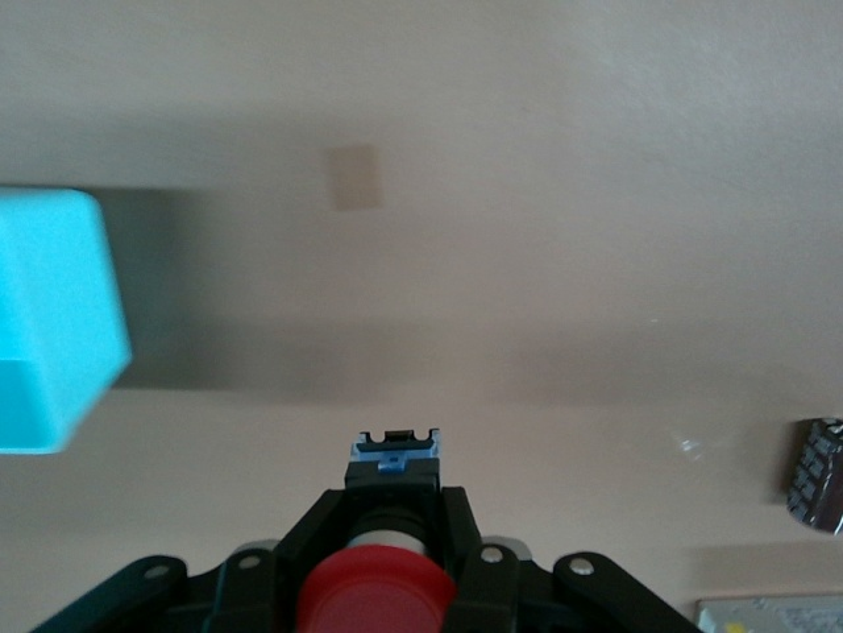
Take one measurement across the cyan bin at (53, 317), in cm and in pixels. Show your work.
Physical size ≈ 11.5 cm
Opposite edges: (65, 190), (65, 445)
Size in the image = 445 - 190 = 255 px
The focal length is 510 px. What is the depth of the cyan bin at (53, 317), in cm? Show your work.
Depth = focal length × physical size / size in the image = 510 × 11.5 / 255 = 23.0 cm
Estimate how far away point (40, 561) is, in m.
0.336
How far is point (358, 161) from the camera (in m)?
0.242
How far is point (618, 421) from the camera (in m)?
0.299
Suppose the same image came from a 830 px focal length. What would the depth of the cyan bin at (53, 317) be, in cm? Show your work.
Depth = focal length × physical size / size in the image = 830 × 11.5 / 255 = 37.4 cm
